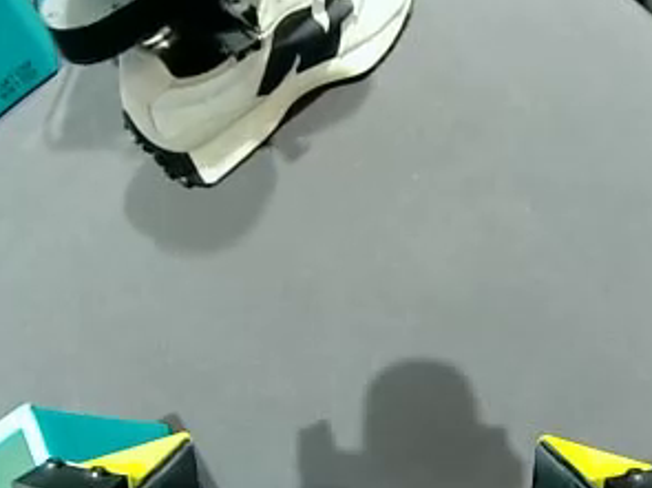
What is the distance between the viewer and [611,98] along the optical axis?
35.1 cm

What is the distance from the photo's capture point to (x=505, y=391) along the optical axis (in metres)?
0.271

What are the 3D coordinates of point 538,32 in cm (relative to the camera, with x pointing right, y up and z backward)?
(19.8, 21.2, -38.8)

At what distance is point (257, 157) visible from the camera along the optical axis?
1.177 feet

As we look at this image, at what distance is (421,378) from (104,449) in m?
0.192

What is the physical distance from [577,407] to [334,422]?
6.30 inches

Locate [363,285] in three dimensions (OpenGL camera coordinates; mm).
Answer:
(25, -28, -310)

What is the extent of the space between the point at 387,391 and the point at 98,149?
1.057 feet

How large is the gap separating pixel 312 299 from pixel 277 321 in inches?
1.10

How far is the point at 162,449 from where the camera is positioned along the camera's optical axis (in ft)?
0.326

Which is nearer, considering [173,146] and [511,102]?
[173,146]

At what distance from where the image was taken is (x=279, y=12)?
306mm

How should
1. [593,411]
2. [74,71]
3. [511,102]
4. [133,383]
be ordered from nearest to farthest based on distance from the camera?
1. [593,411]
2. [133,383]
3. [511,102]
4. [74,71]

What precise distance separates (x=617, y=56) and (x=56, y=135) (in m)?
0.557

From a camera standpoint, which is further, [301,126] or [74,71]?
[74,71]

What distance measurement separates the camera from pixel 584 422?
255 mm

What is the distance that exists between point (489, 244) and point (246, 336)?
0.584 feet

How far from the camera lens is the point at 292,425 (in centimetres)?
27.9

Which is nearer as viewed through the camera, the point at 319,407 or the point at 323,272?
the point at 319,407

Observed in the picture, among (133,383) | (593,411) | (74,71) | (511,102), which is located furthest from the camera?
(74,71)

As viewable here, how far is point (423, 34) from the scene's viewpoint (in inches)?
15.56

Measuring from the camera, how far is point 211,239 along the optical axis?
0.336 meters

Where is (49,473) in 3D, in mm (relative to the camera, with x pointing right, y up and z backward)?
(-54, -41, -69)
